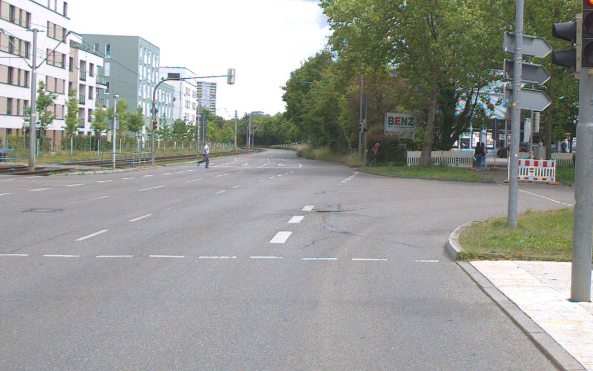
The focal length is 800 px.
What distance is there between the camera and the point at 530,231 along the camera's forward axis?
1271cm

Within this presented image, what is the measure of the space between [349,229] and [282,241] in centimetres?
235

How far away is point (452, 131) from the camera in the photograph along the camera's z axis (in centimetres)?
5331

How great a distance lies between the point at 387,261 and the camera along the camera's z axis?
10821mm

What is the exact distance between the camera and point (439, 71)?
152ft

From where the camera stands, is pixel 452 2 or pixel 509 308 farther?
pixel 452 2

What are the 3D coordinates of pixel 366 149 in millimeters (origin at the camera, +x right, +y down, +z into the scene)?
(4750, -2337, 53407)

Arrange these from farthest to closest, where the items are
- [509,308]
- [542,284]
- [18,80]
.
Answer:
[18,80]
[542,284]
[509,308]

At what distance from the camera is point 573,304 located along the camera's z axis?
752 cm

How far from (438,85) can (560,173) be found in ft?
60.2

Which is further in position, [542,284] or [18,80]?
[18,80]

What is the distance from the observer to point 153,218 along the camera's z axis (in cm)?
1650

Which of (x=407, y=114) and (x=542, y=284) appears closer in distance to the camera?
(x=542, y=284)

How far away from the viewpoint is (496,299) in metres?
8.16

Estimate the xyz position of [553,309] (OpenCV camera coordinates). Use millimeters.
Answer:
(2409, 1111, 7340)

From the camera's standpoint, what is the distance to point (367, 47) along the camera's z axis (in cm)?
4647

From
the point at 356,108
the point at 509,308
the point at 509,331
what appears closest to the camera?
the point at 509,331

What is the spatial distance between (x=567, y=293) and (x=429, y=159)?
3825 cm

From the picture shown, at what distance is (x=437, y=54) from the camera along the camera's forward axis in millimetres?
43453

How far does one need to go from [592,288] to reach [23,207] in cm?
1447

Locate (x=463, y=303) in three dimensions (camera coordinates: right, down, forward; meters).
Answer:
(1.66, 1.12, 7.85)

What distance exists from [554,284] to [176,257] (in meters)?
5.05

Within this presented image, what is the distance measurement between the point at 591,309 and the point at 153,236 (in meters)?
7.95
